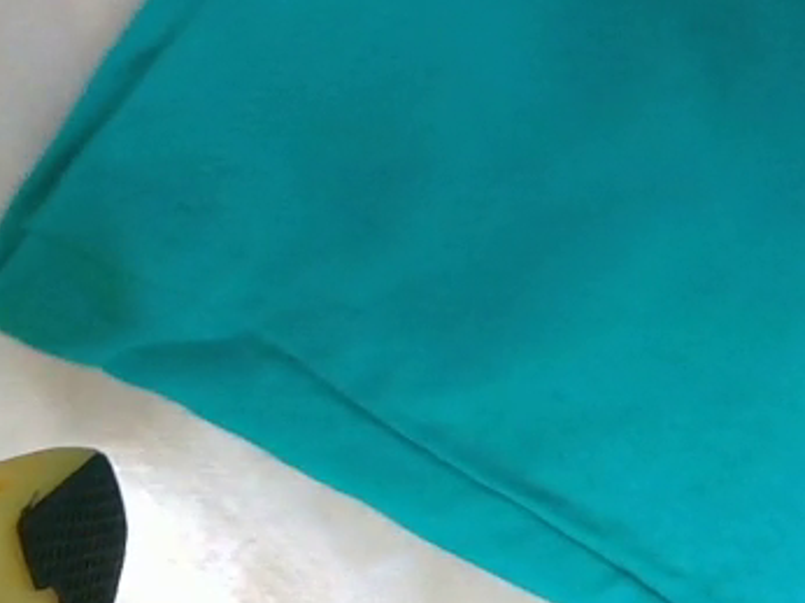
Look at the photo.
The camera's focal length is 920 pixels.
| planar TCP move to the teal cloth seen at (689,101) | Right: 27 mm; up: 22 mm |
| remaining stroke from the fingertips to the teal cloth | 56 mm |
